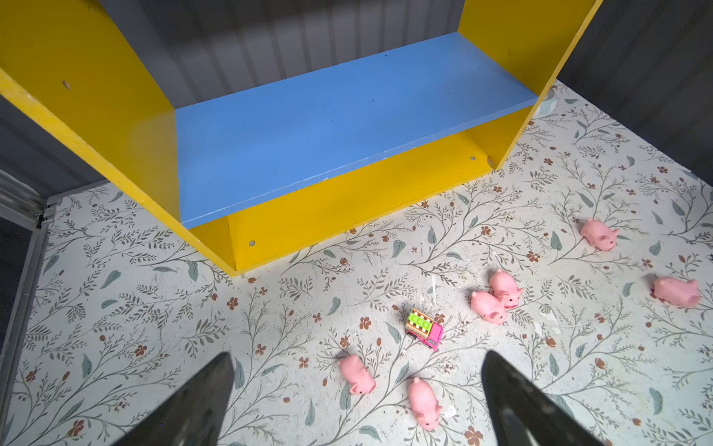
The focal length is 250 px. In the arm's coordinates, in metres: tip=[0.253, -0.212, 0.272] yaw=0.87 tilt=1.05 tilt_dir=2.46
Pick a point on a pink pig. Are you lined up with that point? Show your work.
Pink pig: at (357, 375)
Going straight down, the gripper lands at: (364, 388)
Error right in the image ≈ -0.009 m
Error up in the image ≈ 0.012 m
Image right, in the arm's axes = (cos(yaw), sin(yaw)) = (cos(0.87), sin(0.87)) = (0.645, 0.764)
Image up, in the arm's axes = (-sin(yaw), cos(yaw)) = (-0.764, 0.645)
Move = error right * image right + error up * image up = -0.009 * (0.645, 0.764) + 0.012 * (-0.764, 0.645) = (-0.015, 0.001) m
New position = tip + move = (0.253, -0.212) + (-0.015, 0.001) = (0.238, -0.211) m
Length of the move = sqrt((-0.015)^2 + 0.001^2) = 0.015 m
Lined up (within 0.02 m)? 0.015 < 0.02, so yes
